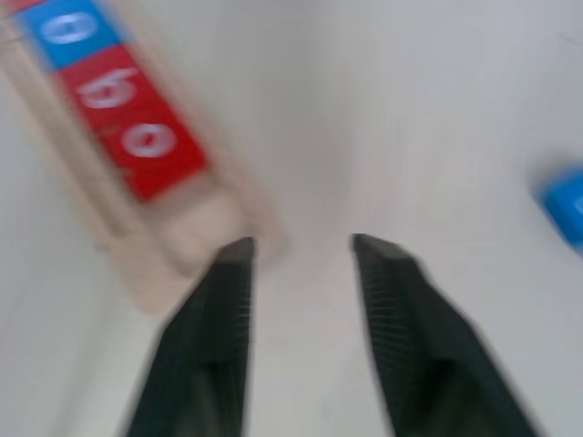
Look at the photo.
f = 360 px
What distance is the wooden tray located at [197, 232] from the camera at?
roughly 130 mm

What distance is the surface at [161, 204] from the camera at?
roughly 131 mm

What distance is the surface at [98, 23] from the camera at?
roughly 142 mm

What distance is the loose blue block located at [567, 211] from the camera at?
roughly 148 mm

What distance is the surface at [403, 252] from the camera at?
roughly 82 mm

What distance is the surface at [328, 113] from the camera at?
roughly 158 mm

